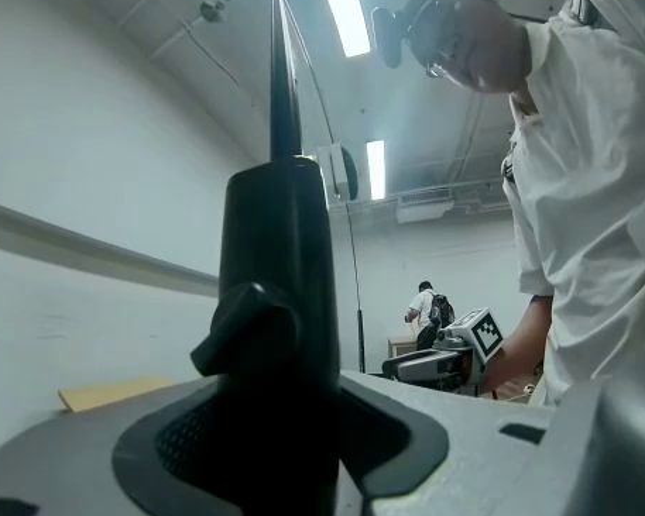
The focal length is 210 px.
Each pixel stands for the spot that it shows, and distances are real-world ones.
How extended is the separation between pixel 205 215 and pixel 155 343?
3.694 feet

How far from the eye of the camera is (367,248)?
4.445 meters

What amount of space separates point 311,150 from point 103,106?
100.57 inches

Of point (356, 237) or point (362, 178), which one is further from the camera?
point (356, 237)

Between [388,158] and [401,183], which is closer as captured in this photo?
[388,158]

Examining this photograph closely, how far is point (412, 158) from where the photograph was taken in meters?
3.295

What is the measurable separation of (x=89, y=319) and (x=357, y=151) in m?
3.516

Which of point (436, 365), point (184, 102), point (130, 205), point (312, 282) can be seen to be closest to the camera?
point (312, 282)

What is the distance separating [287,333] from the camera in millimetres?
59

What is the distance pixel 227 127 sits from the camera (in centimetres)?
202.1

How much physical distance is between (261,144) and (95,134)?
6.205ft

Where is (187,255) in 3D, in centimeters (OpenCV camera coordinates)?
(-101.6, -2.6, 140.3)

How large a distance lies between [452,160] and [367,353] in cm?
370.5

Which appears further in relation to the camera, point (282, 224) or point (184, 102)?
point (184, 102)

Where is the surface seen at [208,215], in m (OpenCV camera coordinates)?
(-0.990, -0.396, 1.685)

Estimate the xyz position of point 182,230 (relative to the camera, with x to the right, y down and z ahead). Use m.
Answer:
(-1.042, -0.224, 1.386)

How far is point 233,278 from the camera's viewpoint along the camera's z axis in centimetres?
7.0

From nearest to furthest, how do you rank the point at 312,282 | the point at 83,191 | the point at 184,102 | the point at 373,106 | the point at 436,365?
the point at 312,282, the point at 436,365, the point at 83,191, the point at 184,102, the point at 373,106

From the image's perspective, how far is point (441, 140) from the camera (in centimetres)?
292.5

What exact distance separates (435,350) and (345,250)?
415.1 cm

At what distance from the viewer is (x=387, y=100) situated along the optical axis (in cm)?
228.7

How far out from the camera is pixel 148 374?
0.953 m

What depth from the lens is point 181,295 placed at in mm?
1333
